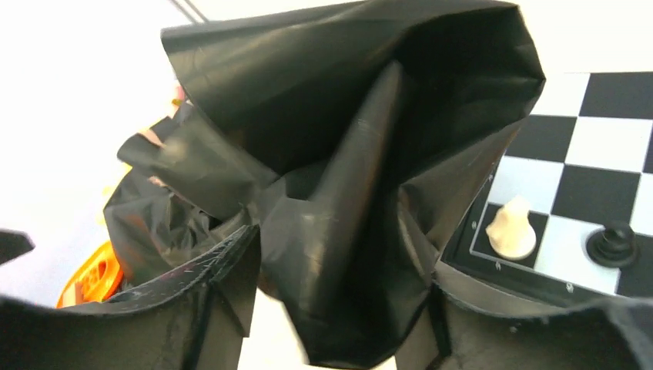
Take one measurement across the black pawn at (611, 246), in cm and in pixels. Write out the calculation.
Actual span ~ 2.2 cm
Edges: (606, 225), (617, 267)
Span in the image = sqrt((617 - 606)**2 + (267 - 225)**2) = 43 px
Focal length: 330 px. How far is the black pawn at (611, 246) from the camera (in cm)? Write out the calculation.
Depth = focal length * actual span / span in the image = 330 * 2.2 / 43 = 16.9 cm
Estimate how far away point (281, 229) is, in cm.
11.1
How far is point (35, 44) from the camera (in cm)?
51.4
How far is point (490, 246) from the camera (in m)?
0.205
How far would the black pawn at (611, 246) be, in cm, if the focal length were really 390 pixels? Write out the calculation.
Depth = focal length * actual span / span in the image = 390 * 2.2 / 43 = 20.0 cm
